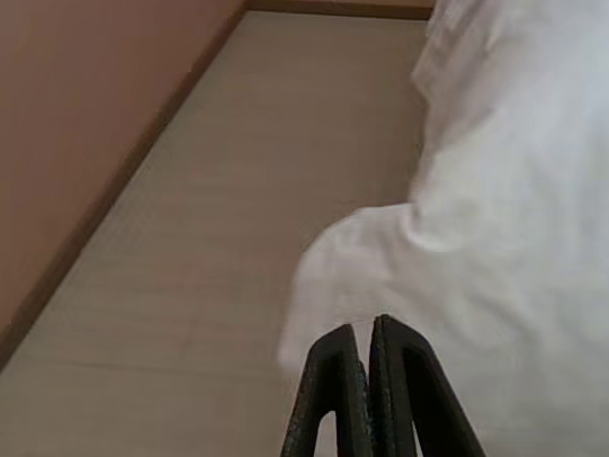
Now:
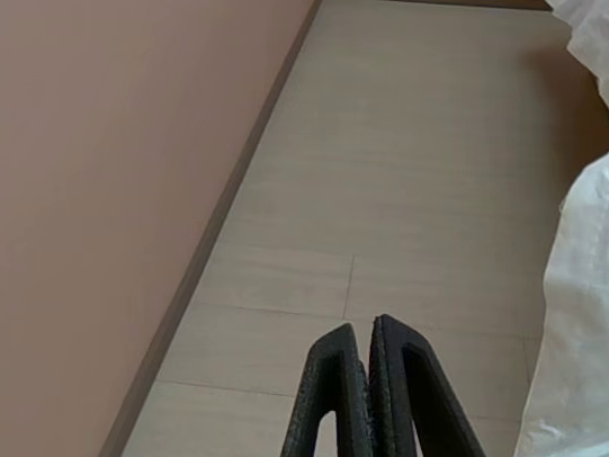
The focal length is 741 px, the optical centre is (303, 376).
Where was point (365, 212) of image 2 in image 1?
[229, 249]
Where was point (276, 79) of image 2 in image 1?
[163, 104]
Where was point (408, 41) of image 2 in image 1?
[321, 58]
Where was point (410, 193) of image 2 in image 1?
[283, 226]
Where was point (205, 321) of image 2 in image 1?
[23, 379]
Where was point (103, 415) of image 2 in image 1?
out of view
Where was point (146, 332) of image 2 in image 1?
out of view
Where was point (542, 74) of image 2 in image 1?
hidden
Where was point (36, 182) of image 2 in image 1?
out of view
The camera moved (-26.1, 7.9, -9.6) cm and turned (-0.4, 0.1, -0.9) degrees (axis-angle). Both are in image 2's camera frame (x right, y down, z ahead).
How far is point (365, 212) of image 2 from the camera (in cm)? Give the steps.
In image 1: (229, 249)
Lens distortion: small
Without the rotation = (229, 249) rotated by (0.4, -0.1, 0.9) degrees = (230, 242)
Parallax in x = 230 - 365 = -135 px
Pixels from centre = 230 - 303 = -73 px
Depth = (focal length × move right - pixels from centre × move ahead) / parallax = (741 × (-26.1) - (-73) × (-9.6)) / (-135) = (-19340.1 - 700.8) / (-135) = -20040.9 / (-135) = 148.5 cm
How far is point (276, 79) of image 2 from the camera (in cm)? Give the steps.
In image 1: (163, 104)
Lens distortion: small
Without the rotation = (163, 104) rotated by (0.4, -0.1, 0.9) degrees = (166, 96)
Parallax in x = 166 - 276 = -110 px
Pixels from centre = 166 - 303 = -137 px
Depth = (focal length × move right - pixels from centre × move ahead) / parallax = (741 × (-26.1) - (-137) × (-9.6)) / (-110) = (-19340.1 - 1315.2) / (-110) = -20655.3 / (-110) = 187.8 cm
